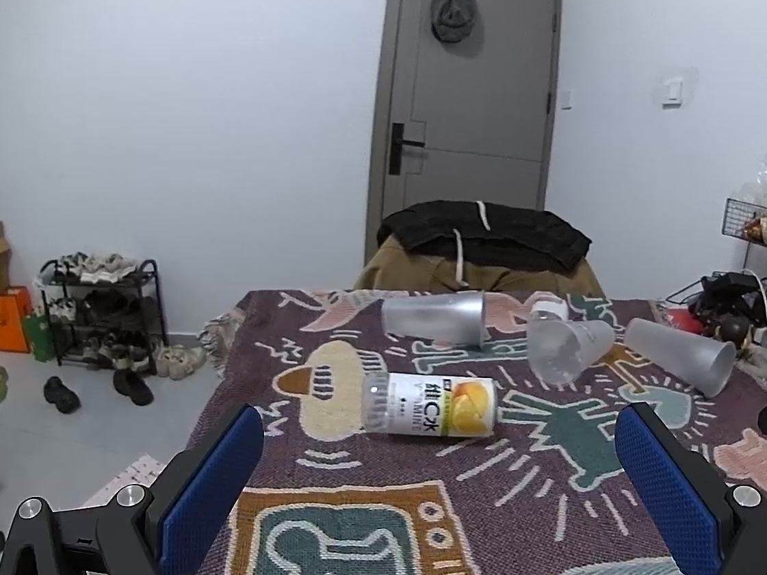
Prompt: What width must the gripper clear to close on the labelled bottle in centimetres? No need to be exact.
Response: 6 centimeters

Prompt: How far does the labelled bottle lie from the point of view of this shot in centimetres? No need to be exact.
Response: I'd estimate 39 centimeters.

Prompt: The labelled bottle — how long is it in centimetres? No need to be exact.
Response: Looks like 13 centimeters.

